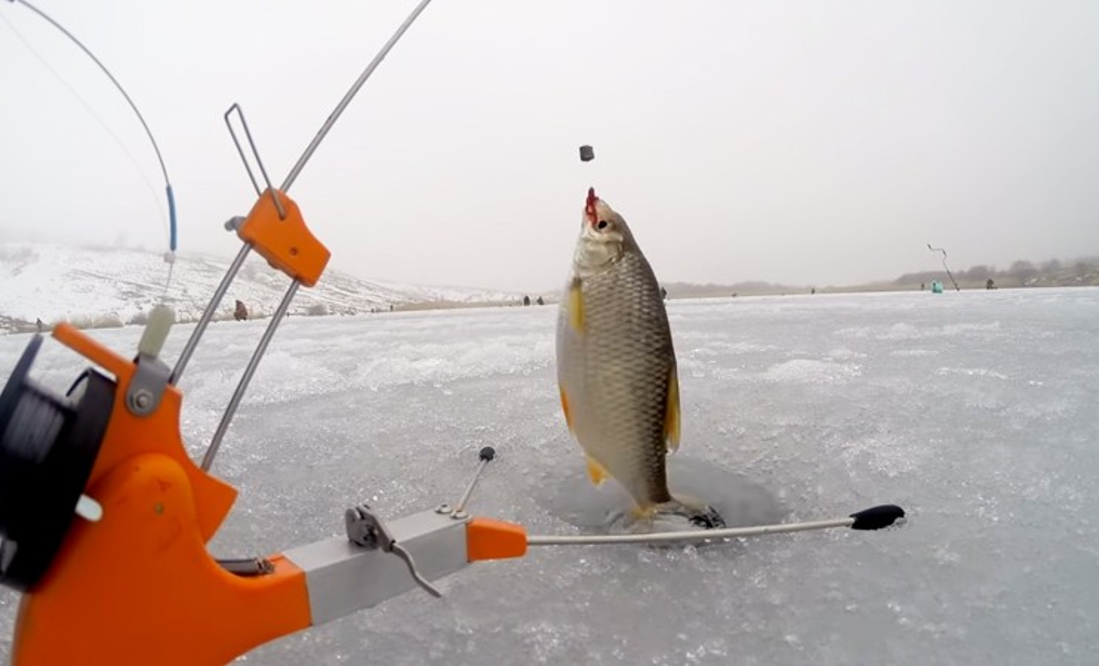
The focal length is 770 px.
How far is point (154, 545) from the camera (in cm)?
21.1
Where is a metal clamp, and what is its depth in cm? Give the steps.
Position in the image: (382, 539)
Edges: (347, 509), (442, 595)
Size in pixels = √((442 − 347)² + (595 − 509)²) = 128 px
True size ≈ 4.0 cm
Depth = focal length × true size / size in pixels = 770 × 4.0 / 128 = 24.1 cm
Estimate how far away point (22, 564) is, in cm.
19.7
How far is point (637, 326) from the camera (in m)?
0.350
